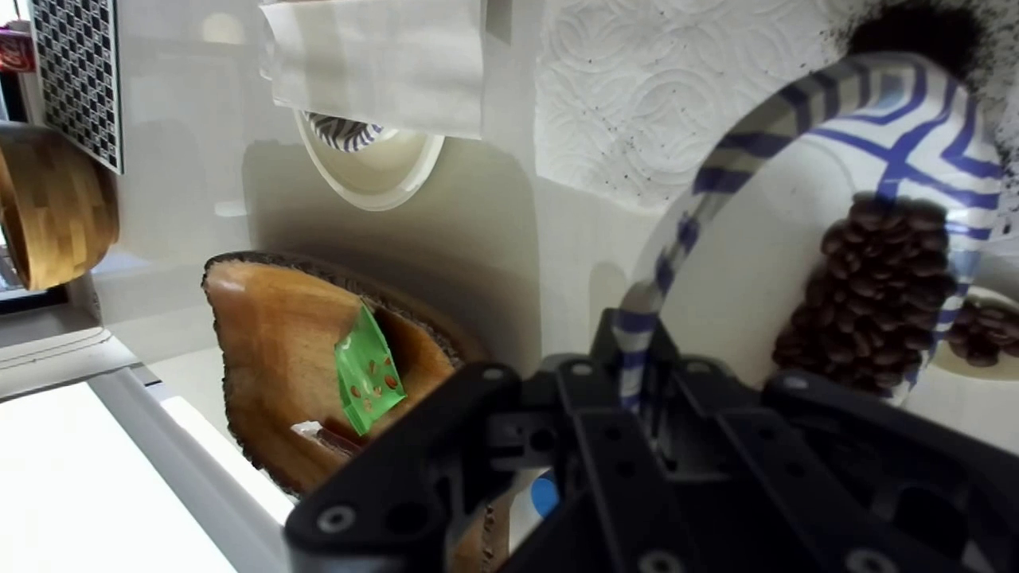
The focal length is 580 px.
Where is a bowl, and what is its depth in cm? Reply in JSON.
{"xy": [58, 204], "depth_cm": 97.1}
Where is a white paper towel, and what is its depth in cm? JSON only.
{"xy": [376, 58], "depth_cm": 38.7}
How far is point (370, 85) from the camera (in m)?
0.398
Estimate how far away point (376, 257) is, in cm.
51.3
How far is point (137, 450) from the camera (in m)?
1.077
